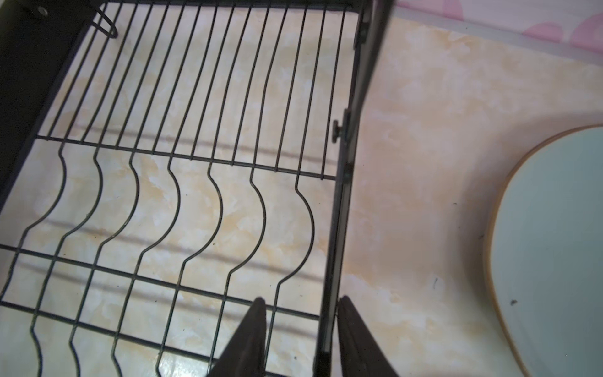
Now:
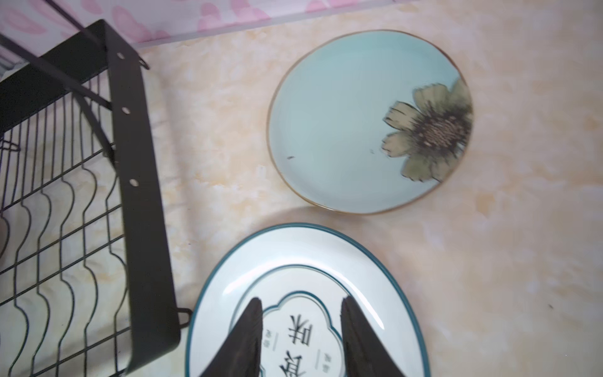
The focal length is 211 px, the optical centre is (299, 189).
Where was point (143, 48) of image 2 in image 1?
out of view
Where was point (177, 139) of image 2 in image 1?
[296, 164]
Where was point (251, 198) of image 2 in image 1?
[413, 327]
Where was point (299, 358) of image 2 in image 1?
out of view
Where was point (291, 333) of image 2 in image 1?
out of view
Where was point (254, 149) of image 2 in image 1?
[426, 240]
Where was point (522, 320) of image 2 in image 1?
out of view
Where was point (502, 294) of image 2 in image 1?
out of view
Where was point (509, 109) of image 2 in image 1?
out of view
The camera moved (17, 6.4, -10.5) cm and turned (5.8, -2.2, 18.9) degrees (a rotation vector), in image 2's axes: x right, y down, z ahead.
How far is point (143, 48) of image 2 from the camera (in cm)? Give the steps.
Same point in image 1: out of view, so can't triangulate
Depth ~ 36.9 cm
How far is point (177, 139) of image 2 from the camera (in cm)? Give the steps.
Same point in image 1: (296, 164)
Lens distortion: small
With the camera's turn undone = (296, 164) rotated by (-5.8, 2.2, -18.9) degrees = (300, 186)
Disparity in x = 300 - 177 = 123 px
Pixels from centre = 300 - 299 = 1 px
Depth = (focal length * move right - pixels from centre * move ahead) / disparity = (211 * 17 - 1 * (-10.5)) / 123 = (3587 - (-10.5)) / 123 = 3597.5 / 123 = 29.2 cm
